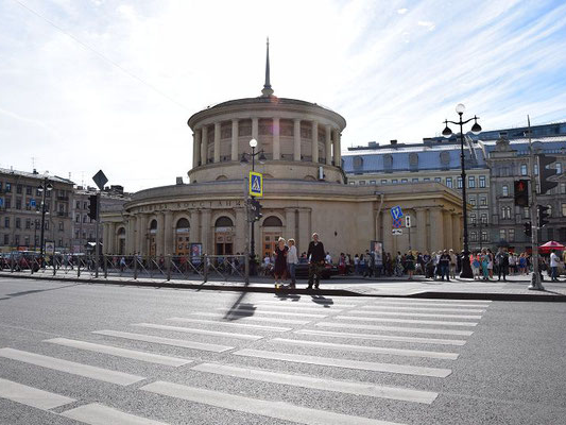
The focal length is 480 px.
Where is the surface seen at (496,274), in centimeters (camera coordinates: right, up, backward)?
(1476, -429, -3325)

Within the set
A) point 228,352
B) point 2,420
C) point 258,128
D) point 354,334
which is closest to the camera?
point 2,420

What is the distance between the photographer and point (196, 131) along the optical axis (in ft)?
161

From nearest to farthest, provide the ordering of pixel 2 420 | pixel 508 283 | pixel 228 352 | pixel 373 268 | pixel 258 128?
1. pixel 2 420
2. pixel 228 352
3. pixel 508 283
4. pixel 373 268
5. pixel 258 128

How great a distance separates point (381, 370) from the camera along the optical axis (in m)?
6.02

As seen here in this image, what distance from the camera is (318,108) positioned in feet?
150

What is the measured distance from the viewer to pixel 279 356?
679cm

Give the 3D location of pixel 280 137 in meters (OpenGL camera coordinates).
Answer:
(-0.21, 7.05, -45.06)

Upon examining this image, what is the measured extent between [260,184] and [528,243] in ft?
202

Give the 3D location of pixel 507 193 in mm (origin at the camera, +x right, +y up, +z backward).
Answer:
(33474, 2782, -71843)

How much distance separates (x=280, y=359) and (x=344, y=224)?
31.3 metres

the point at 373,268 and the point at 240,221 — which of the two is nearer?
the point at 373,268

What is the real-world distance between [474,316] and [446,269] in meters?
14.7

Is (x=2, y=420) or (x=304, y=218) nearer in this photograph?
(x=2, y=420)

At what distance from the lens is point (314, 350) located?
7.20 metres

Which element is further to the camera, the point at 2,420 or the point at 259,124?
the point at 259,124

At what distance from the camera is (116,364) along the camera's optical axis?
20.8 feet

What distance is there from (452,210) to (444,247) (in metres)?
4.50

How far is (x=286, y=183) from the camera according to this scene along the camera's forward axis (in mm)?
35660

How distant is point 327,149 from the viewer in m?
48.8

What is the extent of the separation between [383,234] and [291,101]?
15.6 meters

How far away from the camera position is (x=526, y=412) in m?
4.46

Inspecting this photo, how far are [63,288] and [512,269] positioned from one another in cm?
2889
